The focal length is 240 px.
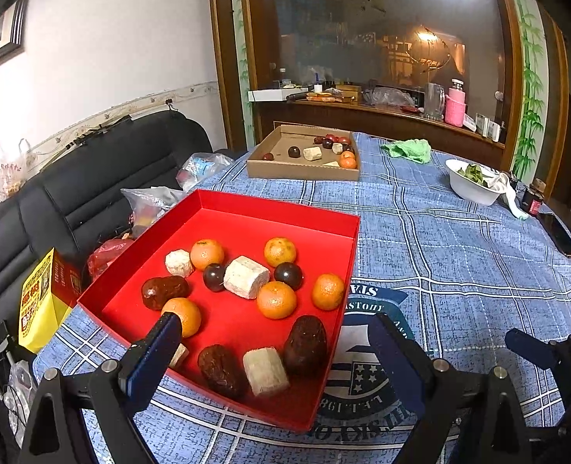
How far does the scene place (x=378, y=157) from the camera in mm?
549

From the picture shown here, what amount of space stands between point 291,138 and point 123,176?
781mm

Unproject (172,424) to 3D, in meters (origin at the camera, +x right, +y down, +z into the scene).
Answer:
(-0.081, 0.139, 0.116)

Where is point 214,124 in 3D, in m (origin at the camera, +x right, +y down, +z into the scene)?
(-0.485, -0.763, 1.505)

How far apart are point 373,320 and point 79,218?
1.086m

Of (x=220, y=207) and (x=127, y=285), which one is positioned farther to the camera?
(x=220, y=207)

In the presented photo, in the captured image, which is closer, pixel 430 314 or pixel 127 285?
pixel 430 314

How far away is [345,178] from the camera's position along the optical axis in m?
0.398

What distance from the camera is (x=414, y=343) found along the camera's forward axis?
77 mm

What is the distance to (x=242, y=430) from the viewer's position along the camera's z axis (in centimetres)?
12.4

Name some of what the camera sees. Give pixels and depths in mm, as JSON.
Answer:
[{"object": "cluttered sideboard", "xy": [373, 109], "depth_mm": 811}, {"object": "black sofa", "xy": [82, 187], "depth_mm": 722}, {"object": "red tray", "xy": [276, 208], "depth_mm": 310}, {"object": "cardboard tray", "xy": [303, 171], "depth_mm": 407}]

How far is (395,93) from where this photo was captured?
901mm

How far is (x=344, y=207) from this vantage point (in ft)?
1.182

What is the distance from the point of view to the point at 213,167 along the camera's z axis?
920 millimetres

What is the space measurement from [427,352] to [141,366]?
0.695 ft

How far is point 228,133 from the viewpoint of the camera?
138.8cm

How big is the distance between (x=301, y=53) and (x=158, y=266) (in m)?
1.303

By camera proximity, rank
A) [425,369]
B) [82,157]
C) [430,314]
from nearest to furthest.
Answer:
[425,369] < [430,314] < [82,157]
